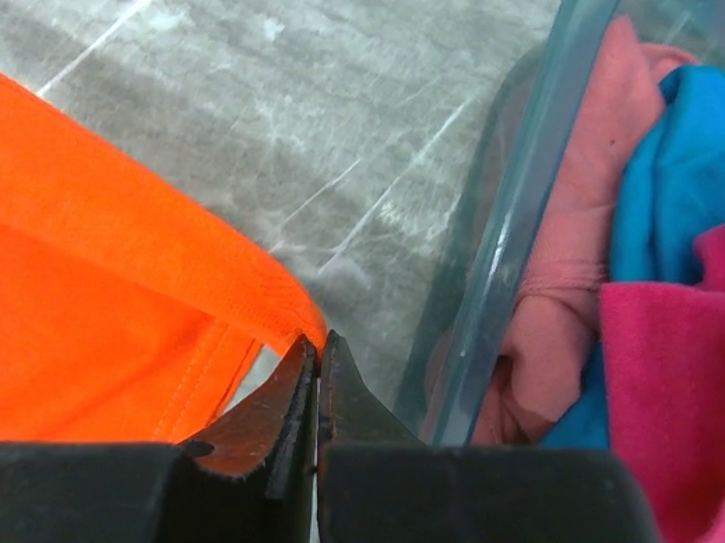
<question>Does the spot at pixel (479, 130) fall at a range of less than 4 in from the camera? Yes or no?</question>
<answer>No.</answer>
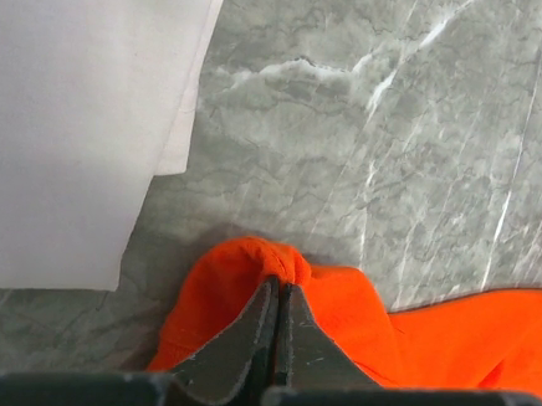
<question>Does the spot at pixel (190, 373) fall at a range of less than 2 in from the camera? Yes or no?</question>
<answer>No.</answer>
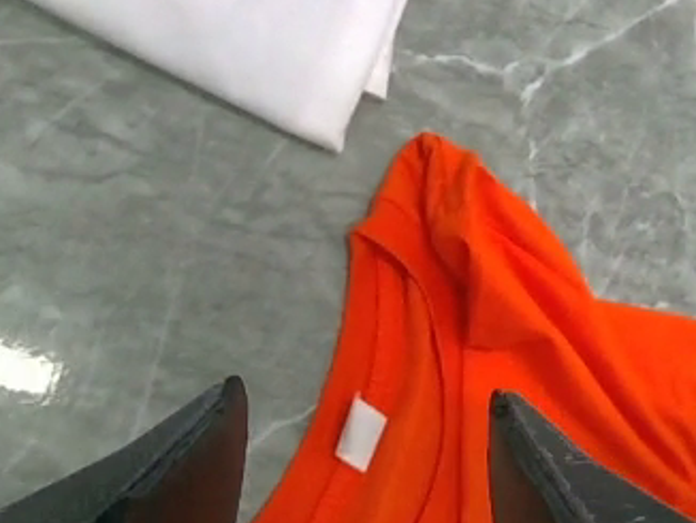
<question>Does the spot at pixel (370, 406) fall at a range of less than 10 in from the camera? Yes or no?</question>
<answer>No.</answer>
